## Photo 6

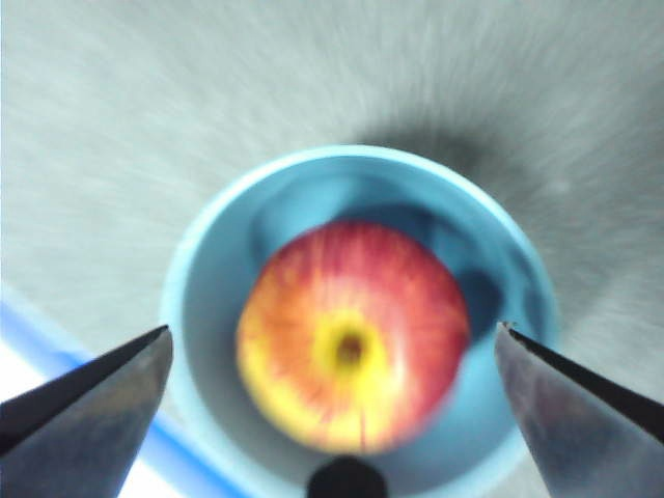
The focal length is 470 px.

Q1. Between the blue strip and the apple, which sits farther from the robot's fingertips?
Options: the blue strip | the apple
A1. the blue strip

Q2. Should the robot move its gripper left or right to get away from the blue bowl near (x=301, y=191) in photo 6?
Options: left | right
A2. right

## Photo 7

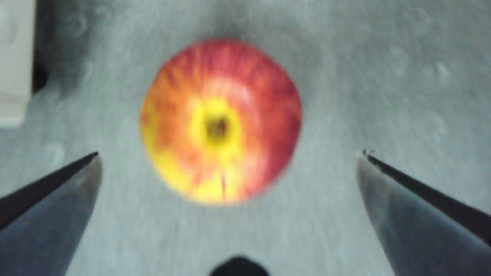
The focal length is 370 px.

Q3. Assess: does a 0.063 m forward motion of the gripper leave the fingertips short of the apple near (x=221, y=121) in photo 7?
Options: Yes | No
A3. No

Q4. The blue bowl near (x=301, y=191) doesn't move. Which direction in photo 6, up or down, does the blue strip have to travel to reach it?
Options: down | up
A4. up

